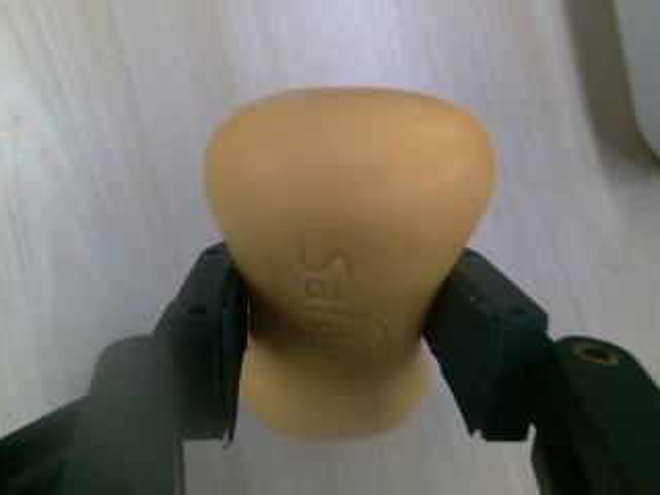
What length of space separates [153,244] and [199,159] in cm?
3.0

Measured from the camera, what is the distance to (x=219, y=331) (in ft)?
0.23

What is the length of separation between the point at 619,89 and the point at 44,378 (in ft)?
0.65

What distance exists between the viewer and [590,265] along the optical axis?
0.459 ft

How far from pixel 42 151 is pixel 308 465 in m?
0.13

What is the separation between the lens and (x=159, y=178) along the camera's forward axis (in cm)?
13.4

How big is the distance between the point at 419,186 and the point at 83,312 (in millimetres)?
119

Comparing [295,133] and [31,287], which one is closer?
[295,133]

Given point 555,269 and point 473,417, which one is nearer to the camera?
point 473,417

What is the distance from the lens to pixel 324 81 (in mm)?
133

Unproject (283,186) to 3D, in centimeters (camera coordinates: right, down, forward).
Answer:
(-0.7, -0.9, 6.8)

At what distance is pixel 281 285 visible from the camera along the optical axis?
0.258ft

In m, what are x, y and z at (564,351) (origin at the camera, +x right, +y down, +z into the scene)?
(0.034, 0.015, 0.068)

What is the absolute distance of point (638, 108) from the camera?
4.90 inches

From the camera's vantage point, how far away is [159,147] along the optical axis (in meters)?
0.13

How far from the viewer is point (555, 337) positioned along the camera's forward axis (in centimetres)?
14.2

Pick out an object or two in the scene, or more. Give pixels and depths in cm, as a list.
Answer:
- orange soap bar [345, 248]: 7.3 cm
